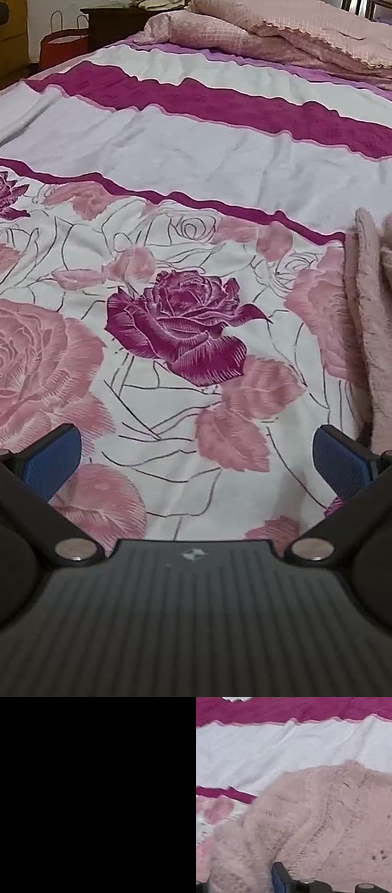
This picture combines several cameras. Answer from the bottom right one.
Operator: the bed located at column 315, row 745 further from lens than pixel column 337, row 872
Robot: yes
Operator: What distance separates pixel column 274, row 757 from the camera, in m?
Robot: 0.361 m
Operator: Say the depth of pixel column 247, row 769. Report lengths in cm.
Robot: 34.9 cm
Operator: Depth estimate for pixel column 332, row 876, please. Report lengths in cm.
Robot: 14.1 cm
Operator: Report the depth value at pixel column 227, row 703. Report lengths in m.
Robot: 0.666 m
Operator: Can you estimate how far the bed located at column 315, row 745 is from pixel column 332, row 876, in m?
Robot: 0.254 m
